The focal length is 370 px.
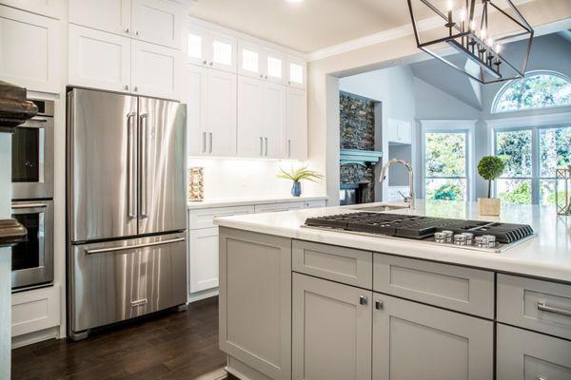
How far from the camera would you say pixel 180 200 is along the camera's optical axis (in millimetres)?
3221

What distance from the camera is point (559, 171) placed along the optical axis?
2.42 metres

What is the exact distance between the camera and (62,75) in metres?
2.69

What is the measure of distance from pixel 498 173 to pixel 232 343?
2.06m

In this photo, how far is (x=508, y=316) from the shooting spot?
115cm

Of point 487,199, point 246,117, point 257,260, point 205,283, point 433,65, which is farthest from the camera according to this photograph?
point 433,65

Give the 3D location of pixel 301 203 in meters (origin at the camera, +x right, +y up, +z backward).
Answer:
(0.19, -0.17, -4.54)

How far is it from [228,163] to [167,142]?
1379 mm

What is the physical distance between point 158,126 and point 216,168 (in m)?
1.33

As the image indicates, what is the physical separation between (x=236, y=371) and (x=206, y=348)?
45 centimetres

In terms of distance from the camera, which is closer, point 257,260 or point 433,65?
point 257,260

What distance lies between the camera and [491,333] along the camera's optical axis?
1188 mm

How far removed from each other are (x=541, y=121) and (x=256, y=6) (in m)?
6.09

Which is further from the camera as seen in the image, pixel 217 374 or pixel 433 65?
pixel 433 65

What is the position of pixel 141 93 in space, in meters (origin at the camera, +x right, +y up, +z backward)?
(-1.20, 0.80, -3.08)

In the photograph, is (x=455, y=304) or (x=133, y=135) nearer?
(x=455, y=304)

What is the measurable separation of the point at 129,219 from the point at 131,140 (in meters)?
0.62

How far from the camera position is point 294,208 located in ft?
14.5

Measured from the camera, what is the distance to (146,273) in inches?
118

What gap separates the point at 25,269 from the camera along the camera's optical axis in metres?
2.52

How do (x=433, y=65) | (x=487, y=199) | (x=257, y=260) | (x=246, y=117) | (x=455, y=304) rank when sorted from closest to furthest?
(x=455, y=304)
(x=257, y=260)
(x=487, y=199)
(x=246, y=117)
(x=433, y=65)

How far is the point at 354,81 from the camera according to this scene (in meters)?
5.99

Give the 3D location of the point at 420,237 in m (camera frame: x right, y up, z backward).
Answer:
(0.52, -0.18, -1.44)
